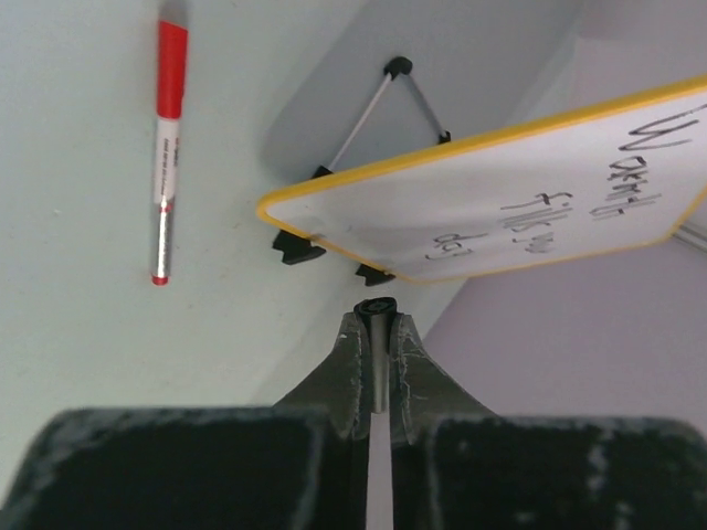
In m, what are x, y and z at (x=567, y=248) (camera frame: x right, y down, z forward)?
(0.215, -0.016, 0.462)

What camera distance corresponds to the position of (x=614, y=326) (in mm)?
792

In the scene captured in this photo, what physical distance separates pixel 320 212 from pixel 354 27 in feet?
0.387

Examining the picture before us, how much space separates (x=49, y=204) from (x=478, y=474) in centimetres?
23.7

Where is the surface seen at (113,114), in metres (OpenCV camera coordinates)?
(-0.105, -0.066, 0.217)

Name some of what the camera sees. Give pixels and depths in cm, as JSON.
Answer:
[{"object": "small black cap", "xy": [377, 307], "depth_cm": 13.9}, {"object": "board", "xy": [359, 215], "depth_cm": 31.0}]

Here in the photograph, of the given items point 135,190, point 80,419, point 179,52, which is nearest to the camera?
point 80,419

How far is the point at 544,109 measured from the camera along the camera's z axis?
66.4cm

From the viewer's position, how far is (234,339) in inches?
15.25

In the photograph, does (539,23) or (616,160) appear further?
(539,23)

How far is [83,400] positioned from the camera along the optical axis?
298mm

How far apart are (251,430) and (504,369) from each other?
2.787 ft

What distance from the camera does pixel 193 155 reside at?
0.260 meters

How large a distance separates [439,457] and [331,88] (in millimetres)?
307

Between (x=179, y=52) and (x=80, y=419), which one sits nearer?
(x=80, y=419)

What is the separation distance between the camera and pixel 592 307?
81.4cm

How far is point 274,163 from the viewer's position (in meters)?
0.311

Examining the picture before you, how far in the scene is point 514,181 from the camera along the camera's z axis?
0.276 meters
